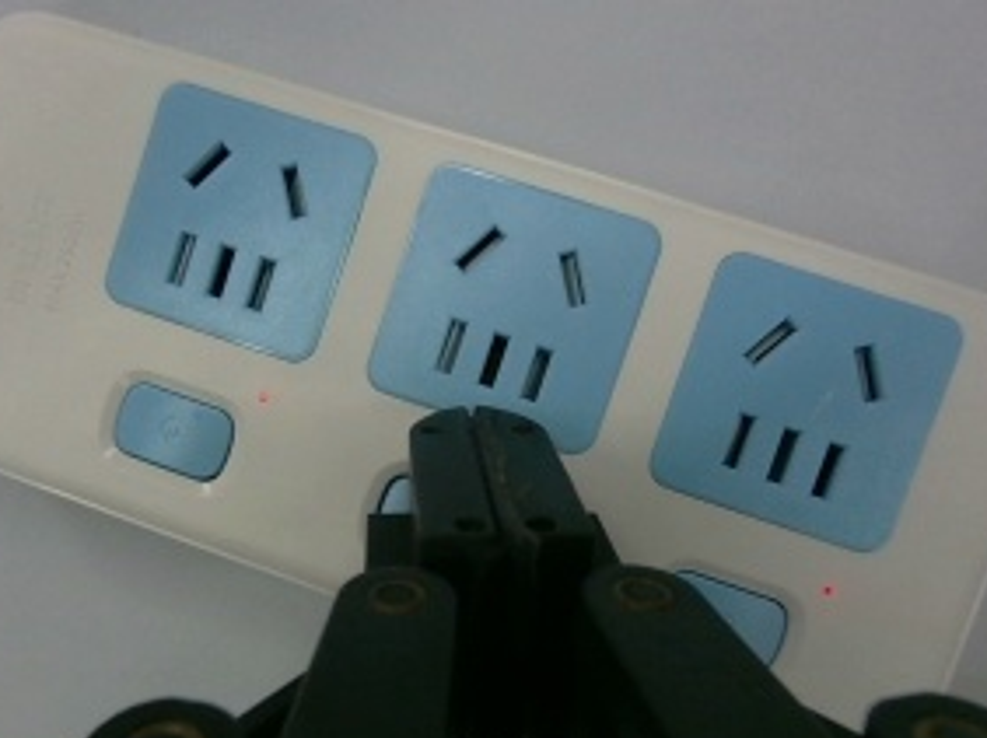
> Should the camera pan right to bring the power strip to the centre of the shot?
No
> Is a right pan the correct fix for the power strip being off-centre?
No
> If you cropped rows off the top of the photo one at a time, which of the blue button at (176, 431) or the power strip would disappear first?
The power strip
